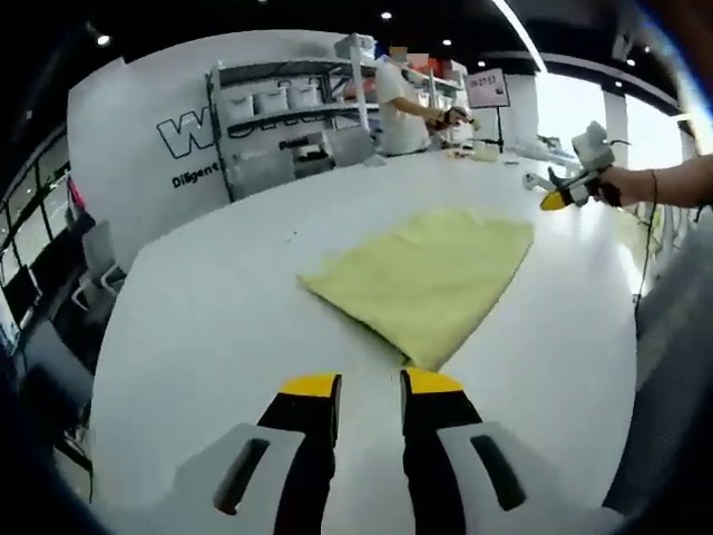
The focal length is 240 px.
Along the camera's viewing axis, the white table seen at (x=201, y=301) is 1 ft out.
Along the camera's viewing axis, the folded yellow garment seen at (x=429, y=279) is 1 ft out.
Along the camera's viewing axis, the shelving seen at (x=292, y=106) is 6 ft out.
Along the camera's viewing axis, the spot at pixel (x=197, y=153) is 6 ft out.
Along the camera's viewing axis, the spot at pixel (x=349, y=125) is 9 ft out.
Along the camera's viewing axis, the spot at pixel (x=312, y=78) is 7 ft out.
